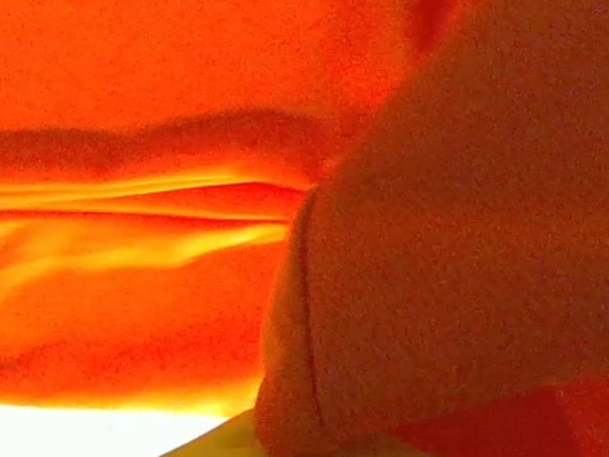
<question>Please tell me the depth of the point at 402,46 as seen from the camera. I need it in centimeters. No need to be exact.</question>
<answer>18 cm</answer>
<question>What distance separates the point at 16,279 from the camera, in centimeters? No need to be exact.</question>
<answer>23 cm</answer>
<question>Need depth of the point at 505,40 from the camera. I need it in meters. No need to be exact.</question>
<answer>0.17 m</answer>
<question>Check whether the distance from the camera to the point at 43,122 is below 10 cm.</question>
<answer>no</answer>
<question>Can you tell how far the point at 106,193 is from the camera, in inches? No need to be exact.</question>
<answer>8 in</answer>
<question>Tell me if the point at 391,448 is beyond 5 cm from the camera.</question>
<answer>yes</answer>
